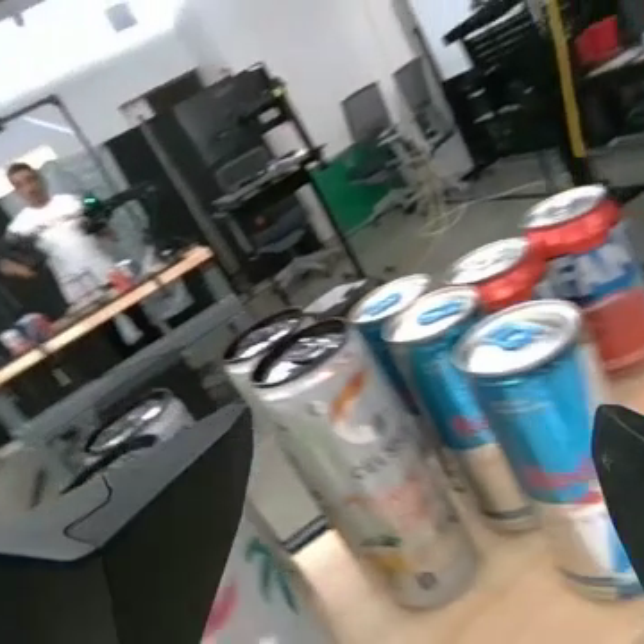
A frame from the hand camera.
The silver can seen at x=424, y=331 stays put; if you carried the tall can seen at x=525, y=358 there, would you move it right or left across the image? Answer: Left.
Hey, if I nudge the gripper 25 cm forward, are the fingertips going to end up past the silver can seen at x=424, y=331? Answer yes or no. Answer: Yes.
